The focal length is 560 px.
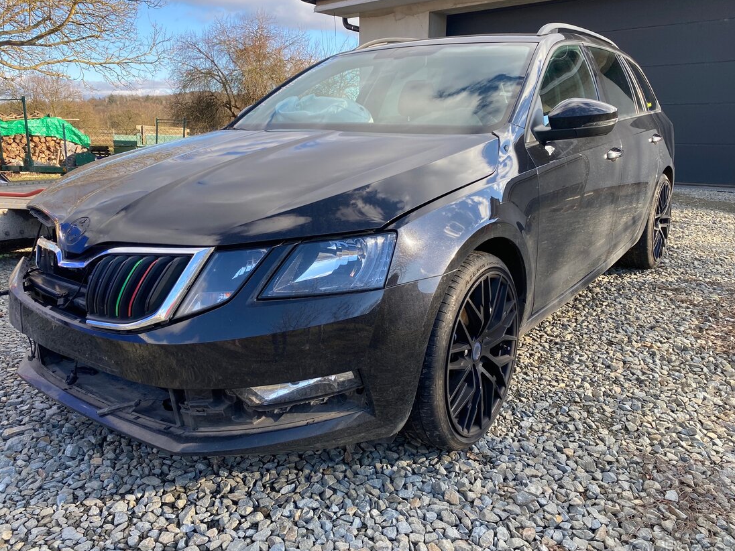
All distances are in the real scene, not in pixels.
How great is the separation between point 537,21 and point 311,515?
34.2 feet

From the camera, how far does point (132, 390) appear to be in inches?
75.1

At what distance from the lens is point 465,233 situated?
78.4 inches

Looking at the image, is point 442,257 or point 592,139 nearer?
point 442,257

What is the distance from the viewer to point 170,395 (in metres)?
1.76

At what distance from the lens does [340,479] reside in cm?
208

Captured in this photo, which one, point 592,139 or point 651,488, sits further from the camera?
point 592,139

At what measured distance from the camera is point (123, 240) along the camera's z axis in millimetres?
1790

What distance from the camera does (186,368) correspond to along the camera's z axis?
1.66 meters

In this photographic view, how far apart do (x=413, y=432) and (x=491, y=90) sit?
1625 mm

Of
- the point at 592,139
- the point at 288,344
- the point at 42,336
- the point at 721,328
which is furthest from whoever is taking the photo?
the point at 721,328

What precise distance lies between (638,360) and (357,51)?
97.6 inches

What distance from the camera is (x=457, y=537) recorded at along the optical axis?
1.81m

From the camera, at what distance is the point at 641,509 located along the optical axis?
6.40 ft

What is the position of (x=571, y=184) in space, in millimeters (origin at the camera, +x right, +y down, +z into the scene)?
(1005, -453, 2790)

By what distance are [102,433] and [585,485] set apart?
75.9 inches

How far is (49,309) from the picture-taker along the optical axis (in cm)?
201

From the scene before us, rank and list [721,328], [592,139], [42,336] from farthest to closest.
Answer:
[721,328] → [592,139] → [42,336]

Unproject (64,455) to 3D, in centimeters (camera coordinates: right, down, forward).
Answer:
(-119, 70, 219)

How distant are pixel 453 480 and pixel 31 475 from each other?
1.56 metres

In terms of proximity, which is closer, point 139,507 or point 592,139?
point 139,507

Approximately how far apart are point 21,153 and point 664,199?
809 inches

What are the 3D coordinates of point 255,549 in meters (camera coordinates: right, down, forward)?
(-0.35, 0.84, 1.74)
